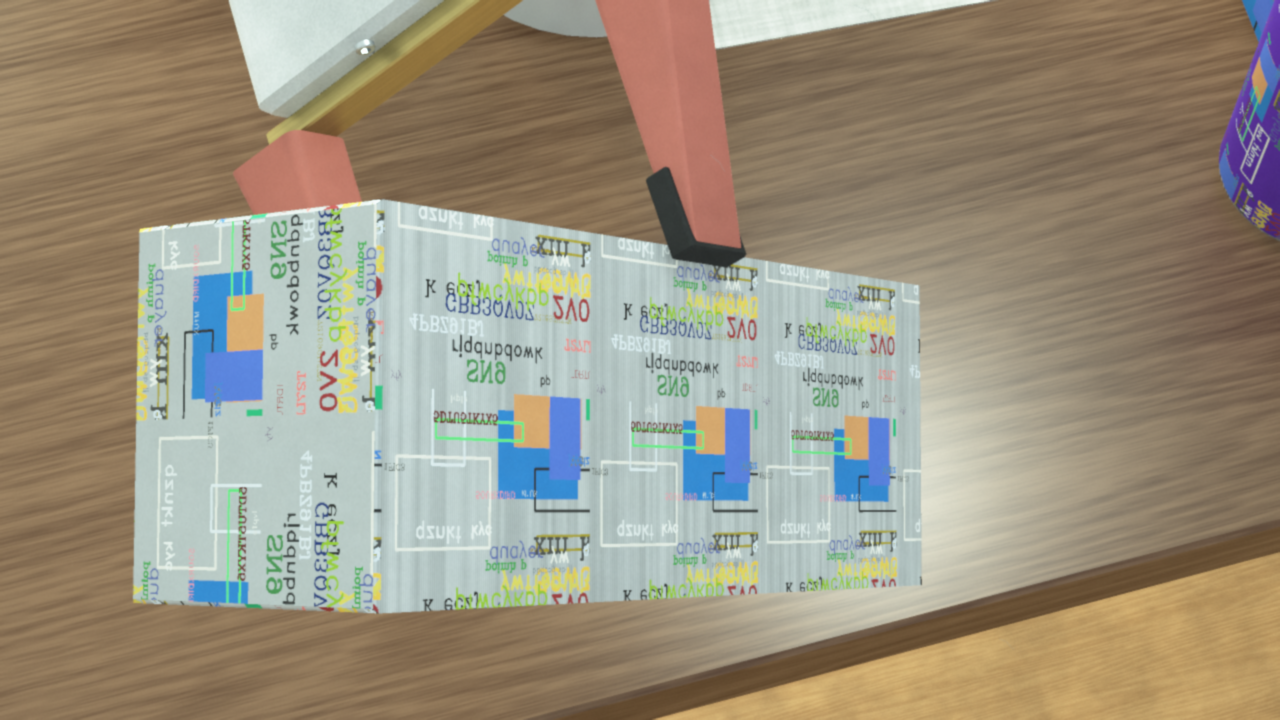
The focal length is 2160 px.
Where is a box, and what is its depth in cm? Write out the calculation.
Pixel: (510, 417)
Edge pixels: (527, 223), (527, 605)
Span in the image = 605 - 223 = 382 px
Real span ≈ 7.5 cm
Depth = focal length × real span / span in the image = 2160 × 7.5 / 382 = 42.4 cm
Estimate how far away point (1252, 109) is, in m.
0.785
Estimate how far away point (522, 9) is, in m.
0.862
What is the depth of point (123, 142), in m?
0.849
